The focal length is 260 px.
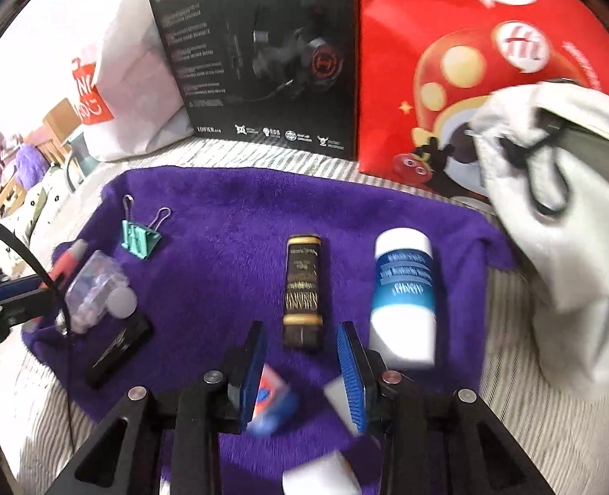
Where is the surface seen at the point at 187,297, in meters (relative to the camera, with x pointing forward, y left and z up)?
(0.167, 0.084, -0.035)

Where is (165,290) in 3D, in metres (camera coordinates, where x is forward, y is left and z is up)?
(0.172, 0.106, -0.031)

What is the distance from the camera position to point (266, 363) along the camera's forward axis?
13.8 cm

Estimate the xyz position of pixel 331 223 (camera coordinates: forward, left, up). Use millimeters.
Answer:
(181, -19, 17)

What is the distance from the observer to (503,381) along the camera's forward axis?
114 mm

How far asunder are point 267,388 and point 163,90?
0.322m

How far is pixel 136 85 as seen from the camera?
20.0 centimetres

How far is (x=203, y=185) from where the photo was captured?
19.9cm

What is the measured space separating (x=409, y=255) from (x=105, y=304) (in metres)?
0.222

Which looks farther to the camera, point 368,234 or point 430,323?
point 368,234

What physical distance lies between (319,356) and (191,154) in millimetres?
272

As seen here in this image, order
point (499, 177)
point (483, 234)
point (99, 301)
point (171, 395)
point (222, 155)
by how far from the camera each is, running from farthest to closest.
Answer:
point (222, 155) → point (99, 301) → point (483, 234) → point (499, 177) → point (171, 395)

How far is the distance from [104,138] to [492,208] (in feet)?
1.477

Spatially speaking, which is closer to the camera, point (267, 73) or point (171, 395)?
point (171, 395)

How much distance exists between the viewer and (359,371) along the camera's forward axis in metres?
0.077

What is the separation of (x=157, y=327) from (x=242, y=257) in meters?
0.083

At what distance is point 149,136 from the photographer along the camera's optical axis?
0.266 meters

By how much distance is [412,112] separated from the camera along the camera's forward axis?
0.150m

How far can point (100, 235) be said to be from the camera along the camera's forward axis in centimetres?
19.3

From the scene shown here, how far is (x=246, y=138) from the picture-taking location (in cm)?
26.7

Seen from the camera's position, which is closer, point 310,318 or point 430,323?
point 430,323

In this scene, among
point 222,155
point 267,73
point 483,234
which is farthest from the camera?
point 222,155

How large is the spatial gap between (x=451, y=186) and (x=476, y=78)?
0.094 metres
